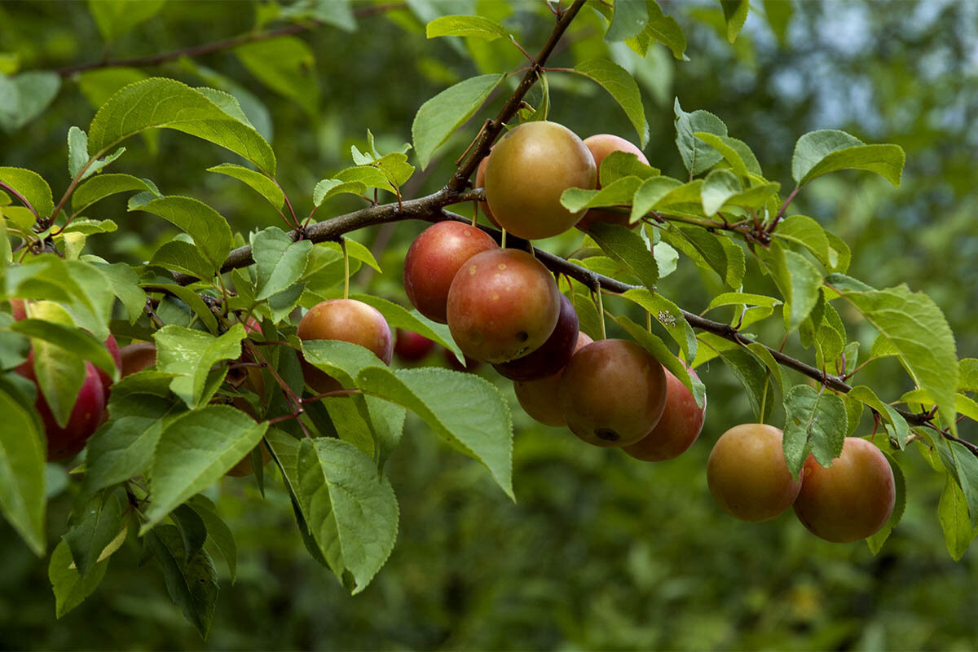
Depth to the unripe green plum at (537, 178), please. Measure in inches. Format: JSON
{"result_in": 13.2}

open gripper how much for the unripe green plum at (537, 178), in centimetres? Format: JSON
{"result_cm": 3.1}

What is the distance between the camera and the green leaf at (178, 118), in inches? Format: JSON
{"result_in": 14.0}

